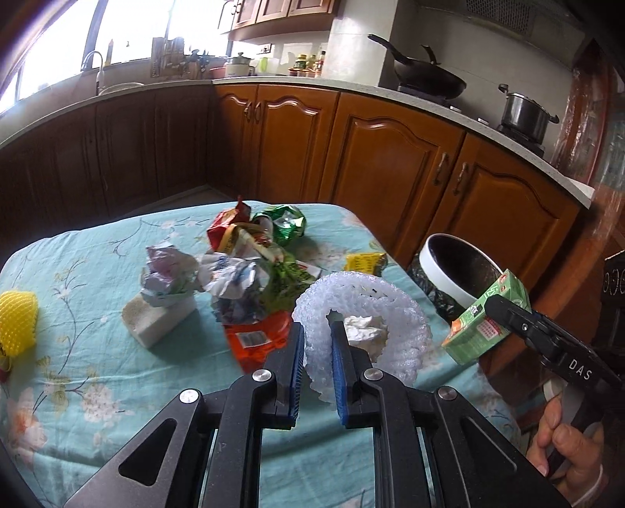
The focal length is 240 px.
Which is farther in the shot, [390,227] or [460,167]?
[390,227]

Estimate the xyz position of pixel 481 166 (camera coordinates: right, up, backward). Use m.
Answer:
(0.528, 0.321, -0.598)

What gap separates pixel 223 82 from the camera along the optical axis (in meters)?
1.009

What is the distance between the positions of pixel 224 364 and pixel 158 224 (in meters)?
0.328

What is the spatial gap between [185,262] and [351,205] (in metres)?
0.848

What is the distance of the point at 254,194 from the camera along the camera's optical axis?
1278mm

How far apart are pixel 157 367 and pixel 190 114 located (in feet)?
4.853

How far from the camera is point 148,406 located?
0.176 metres

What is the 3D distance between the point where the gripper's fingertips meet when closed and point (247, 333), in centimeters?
8.6

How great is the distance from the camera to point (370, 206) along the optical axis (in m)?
0.920

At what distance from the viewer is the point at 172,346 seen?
9.38 inches

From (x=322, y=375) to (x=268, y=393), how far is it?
0.161 ft

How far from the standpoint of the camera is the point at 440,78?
0.653 meters

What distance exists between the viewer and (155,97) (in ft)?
2.820

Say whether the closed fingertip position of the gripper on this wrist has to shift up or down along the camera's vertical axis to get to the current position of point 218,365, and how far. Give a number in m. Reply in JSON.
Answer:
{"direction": "down", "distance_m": 0.075}

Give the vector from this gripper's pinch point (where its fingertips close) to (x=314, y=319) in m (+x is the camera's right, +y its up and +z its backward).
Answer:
(-0.001, 0.006, 0.000)

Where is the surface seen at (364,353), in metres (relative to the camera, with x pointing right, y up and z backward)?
(0.019, -0.036, -0.094)

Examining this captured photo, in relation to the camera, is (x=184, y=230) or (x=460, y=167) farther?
(x=460, y=167)

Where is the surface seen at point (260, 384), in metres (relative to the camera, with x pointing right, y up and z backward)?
(-0.018, -0.038, -0.069)

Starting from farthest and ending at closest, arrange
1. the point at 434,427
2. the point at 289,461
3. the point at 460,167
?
the point at 460,167, the point at 289,461, the point at 434,427

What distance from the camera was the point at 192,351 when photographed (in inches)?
9.50

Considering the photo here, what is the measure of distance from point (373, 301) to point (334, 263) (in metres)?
0.270

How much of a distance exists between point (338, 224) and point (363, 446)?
0.411 meters

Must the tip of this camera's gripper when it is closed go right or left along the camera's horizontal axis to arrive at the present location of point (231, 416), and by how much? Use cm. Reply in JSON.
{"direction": "left", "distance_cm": 2.3}

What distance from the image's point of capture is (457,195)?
2.287 ft

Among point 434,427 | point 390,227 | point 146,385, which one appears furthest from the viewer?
point 390,227
